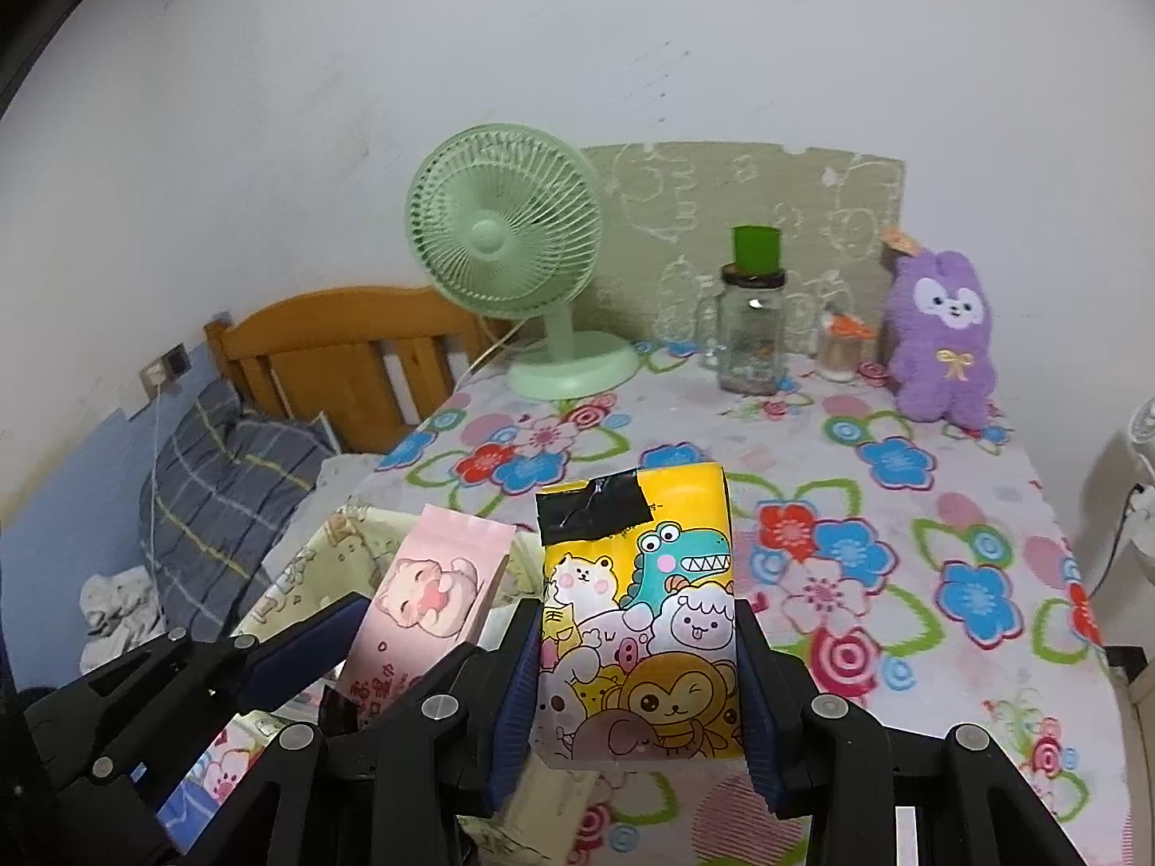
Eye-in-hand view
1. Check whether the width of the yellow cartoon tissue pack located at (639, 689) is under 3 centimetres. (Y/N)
N
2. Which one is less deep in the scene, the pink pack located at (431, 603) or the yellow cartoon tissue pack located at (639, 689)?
yellow cartoon tissue pack
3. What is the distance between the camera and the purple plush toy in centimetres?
44.4
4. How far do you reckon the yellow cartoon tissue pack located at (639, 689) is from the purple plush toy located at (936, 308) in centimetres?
54.1
